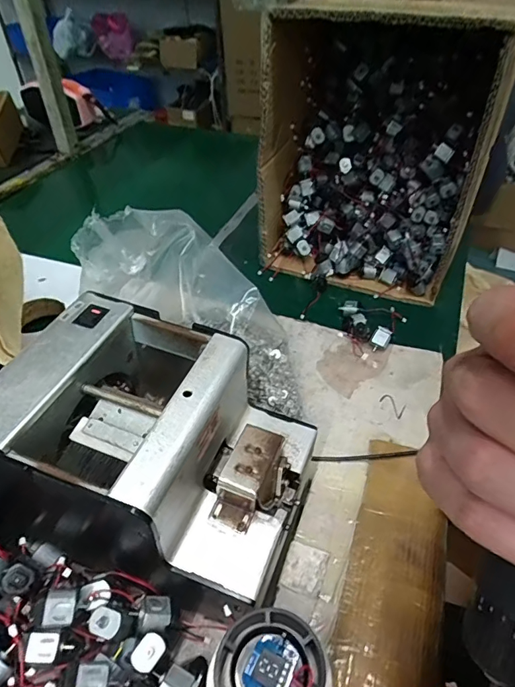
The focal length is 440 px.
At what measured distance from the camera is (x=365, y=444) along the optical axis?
0.396m

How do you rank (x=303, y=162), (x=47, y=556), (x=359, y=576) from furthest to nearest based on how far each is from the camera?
(x=303, y=162) → (x=359, y=576) → (x=47, y=556)

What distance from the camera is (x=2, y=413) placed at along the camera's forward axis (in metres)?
0.236

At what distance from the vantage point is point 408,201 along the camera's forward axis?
52.3 cm

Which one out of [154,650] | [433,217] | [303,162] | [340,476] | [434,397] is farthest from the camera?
[303,162]

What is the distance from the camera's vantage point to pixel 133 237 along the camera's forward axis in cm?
31.5

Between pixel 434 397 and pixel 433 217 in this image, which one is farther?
pixel 433 217

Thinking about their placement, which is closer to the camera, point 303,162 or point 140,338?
point 140,338

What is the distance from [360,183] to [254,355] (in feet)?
1.072

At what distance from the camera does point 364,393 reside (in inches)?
17.30

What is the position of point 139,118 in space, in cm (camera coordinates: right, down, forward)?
(-27.6, -52.7, 108.6)

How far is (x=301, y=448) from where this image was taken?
0.999 ft

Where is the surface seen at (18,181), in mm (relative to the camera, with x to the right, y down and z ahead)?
(-425, -286, 826)

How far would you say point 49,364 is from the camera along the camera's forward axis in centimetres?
26.3

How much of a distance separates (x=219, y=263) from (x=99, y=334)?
138mm

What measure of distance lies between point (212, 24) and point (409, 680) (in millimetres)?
2762

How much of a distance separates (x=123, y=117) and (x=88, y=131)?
8.6 centimetres

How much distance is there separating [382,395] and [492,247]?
5.714ft

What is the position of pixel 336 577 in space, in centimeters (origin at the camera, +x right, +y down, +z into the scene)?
(5.8, 17.1, 31.3)

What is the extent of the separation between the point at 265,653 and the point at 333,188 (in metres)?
0.520

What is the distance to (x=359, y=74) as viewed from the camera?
1.812 ft

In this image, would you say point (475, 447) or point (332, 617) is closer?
point (475, 447)

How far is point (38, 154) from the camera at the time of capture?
3.085 ft
